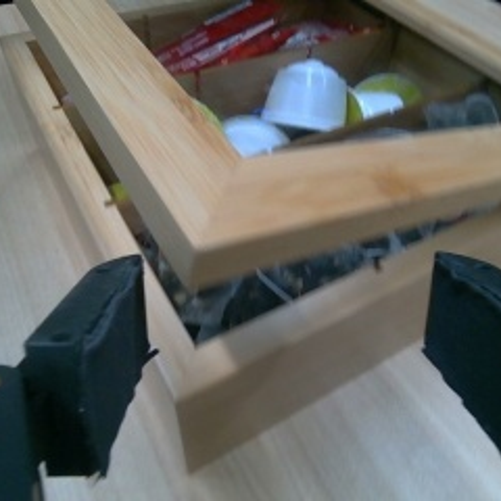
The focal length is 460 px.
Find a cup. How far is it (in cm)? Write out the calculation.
Position in the image: (305, 105)
Opposite edges: (272, 88), (346, 99)
Apparent size = √((346 − 272)² + (99 − 88)²) = 75 px
True size ≈ 3.9 cm
Depth = focal length × true size ÷ apparent size = 460 × 3.9 ÷ 75 = 23.9 cm
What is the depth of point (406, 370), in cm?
21.0
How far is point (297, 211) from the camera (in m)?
0.115
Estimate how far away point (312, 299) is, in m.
0.143
